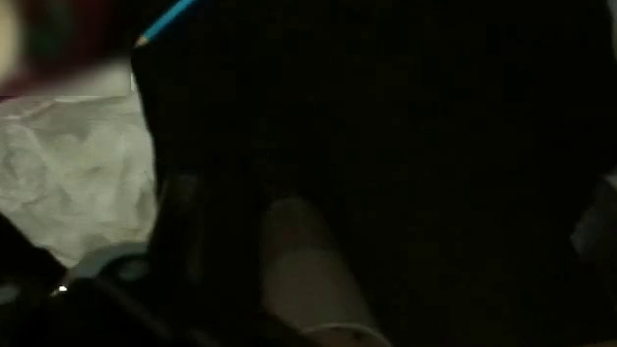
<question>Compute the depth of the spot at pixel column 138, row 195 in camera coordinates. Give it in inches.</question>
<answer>23.2in</answer>
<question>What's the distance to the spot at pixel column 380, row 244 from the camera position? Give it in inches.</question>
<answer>27.3in</answer>
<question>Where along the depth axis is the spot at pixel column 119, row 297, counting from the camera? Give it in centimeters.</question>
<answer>10.8cm</answer>
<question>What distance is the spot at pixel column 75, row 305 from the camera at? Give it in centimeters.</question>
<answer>11.3cm</answer>
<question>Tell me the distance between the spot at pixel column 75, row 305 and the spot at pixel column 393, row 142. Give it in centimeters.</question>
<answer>53.1cm</answer>
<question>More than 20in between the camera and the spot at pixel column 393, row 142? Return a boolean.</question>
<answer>true</answer>
